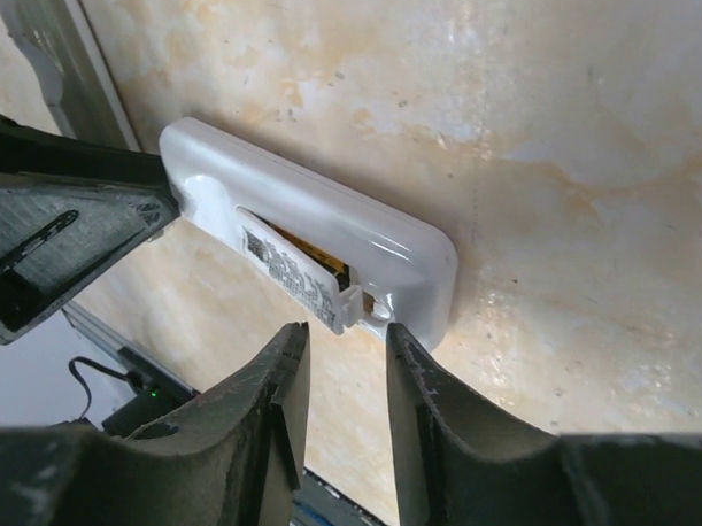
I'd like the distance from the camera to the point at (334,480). 33.3 cm.
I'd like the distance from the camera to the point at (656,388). 12.7 cm.
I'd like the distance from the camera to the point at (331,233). 15.3 cm.
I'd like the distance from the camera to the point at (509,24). 10.3 cm.
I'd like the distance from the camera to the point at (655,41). 8.8 cm.
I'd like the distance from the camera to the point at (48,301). 20.4 cm.
